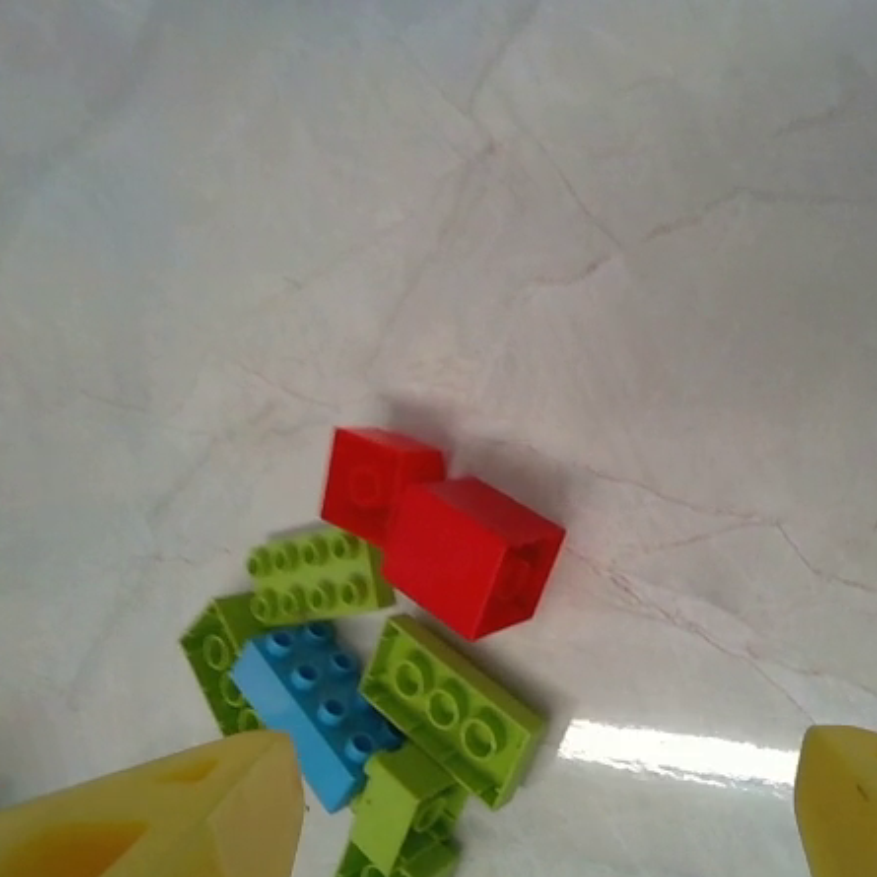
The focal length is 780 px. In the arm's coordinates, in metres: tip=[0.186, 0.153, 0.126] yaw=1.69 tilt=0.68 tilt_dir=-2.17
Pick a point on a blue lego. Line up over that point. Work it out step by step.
Blue lego: at (294, 674)
Going straight down, the gripper lands at: (794, 599)
Offset right in the image ≈ -0.158 m
Offset up in the image ≈ -0.035 m
Image right, in the arm's axes = (cos(yaw), sin(yaw)) = (cos(1.69), sin(1.69)) = (-0.119, 0.993)
Image up, in the arm's axes = (-sin(yaw), cos(yaw)) = (-0.993, -0.119)
Move = offset right * image right + offset up * image up = -0.158 * (-0.119, 0.993) + (-0.035) * (-0.993, -0.119) = (0.054, -0.153) m
New position = tip + move = (0.186, 0.153) + (0.054, -0.153) = (0.240, 0.000) m
Length of the move = sqrt(0.054^2 + (-0.153)^2) = 0.162 m
Lined up before moving (within 0.02 m)? 0.162 >= 0.02, so no
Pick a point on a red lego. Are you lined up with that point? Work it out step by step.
Red lego: at (470, 552)
Going straight down, the gripper lands at: (794, 599)
Offset right in the image ≈ -0.080 m
Offset up in the image ≈ 0.011 m
Image right, in the arm's axes = (cos(yaw), sin(yaw)) = (cos(1.69), sin(1.69)) = (-0.119, 0.993)
Image up, in the arm's axes = (-sin(yaw), cos(yaw)) = (-0.993, -0.119)
Move = offset right * image right + offset up * image up = -0.080 * (-0.119, 0.993) + 0.011 * (-0.993, -0.119) = (-0.001, -0.081) m
New position = tip + move = (0.186, 0.153) + (-0.001, -0.081) = (0.185, 0.072) m
Length of the move = sqrt((-0.001)^2 + (-0.081)^2) = 0.081 m
Lined up (within 0.02 m)? 0.081 >= 0.02, so no
